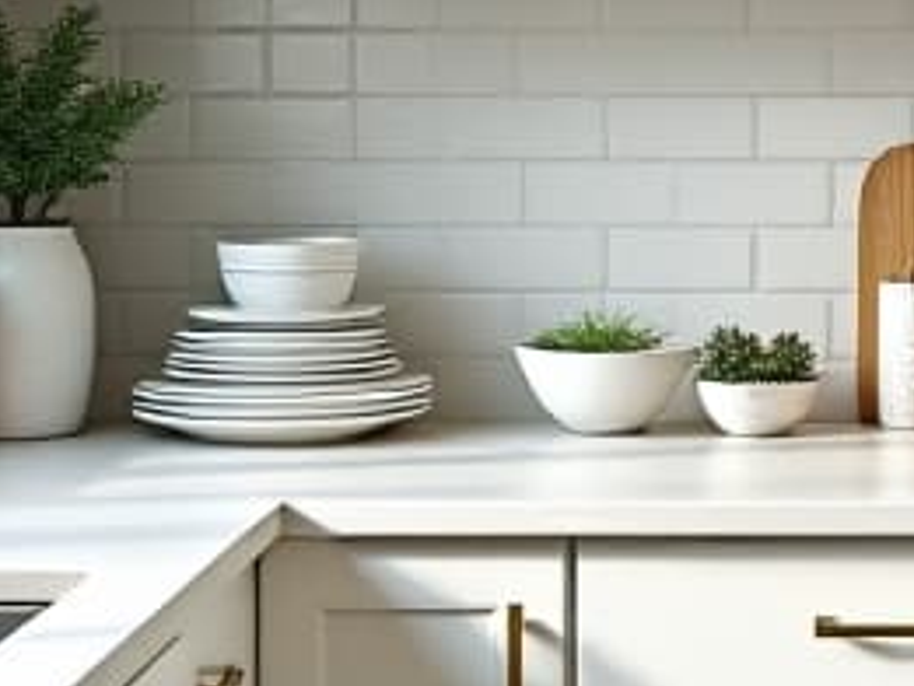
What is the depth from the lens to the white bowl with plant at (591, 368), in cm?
337.9
